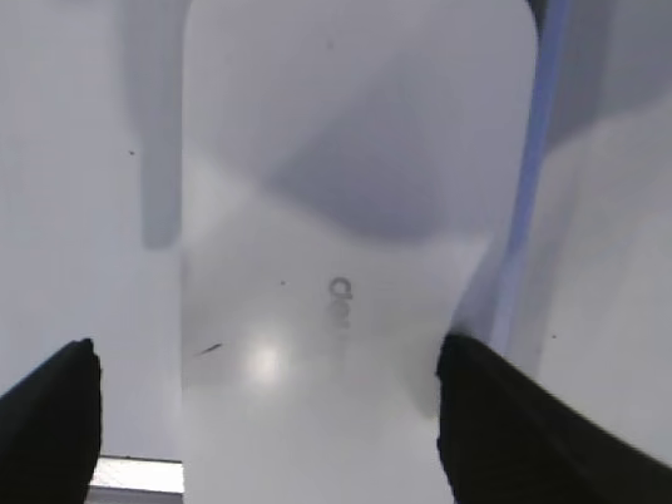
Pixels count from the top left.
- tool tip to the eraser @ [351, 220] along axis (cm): 0.8
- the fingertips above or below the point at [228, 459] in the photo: above
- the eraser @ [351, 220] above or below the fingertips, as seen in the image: above
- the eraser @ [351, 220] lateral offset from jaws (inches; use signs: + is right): 0.6
